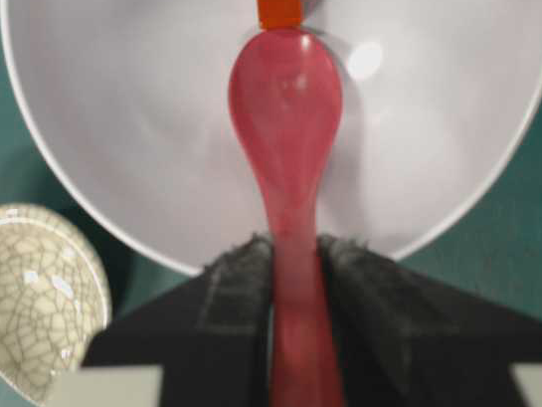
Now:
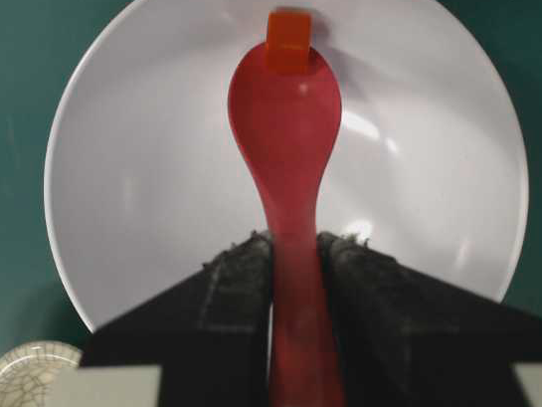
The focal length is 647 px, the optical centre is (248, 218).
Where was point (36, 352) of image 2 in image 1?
[9, 216]
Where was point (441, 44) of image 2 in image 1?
out of view
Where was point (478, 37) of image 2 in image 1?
out of view
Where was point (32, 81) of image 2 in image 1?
out of view
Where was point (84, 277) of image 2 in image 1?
[52, 117]
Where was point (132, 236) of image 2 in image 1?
[110, 80]
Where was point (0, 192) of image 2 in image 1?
out of view
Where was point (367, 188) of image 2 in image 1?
[378, 31]
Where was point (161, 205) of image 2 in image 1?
[143, 49]
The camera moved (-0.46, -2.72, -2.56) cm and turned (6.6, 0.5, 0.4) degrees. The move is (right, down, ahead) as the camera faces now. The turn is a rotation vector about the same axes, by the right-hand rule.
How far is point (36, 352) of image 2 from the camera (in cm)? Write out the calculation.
Match in image 1: (9, 216)
Lens distortion: small
Without the rotation = (9, 216) rotated by (-6.6, -0.5, -0.4) degrees = (1, 293)
Parallax in y = 293 - 352 = -59 px
Pixels from centre = 293 - 218 = 75 px
Depth = (focal length · move down - pixels from centre · move ahead) / parallax = (647 · (-2.72) - 75 · (-2.56)) / (-59) = (-1759.84 - (-192)) / (-59) = -1567.84 / (-59) = 26.6 cm
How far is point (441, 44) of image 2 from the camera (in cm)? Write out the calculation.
Match in image 1: out of view, so can't triangulate
Estimated depth ≈ 20.7 cm
